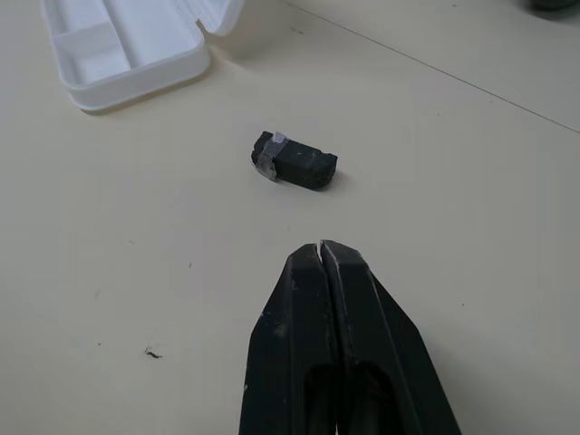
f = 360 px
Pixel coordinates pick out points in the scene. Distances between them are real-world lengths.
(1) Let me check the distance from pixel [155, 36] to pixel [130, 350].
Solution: around 21 cm
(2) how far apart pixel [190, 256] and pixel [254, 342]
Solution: around 10 cm
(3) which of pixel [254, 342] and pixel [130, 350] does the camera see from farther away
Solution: pixel [130, 350]
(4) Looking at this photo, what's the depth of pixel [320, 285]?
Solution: around 7 cm
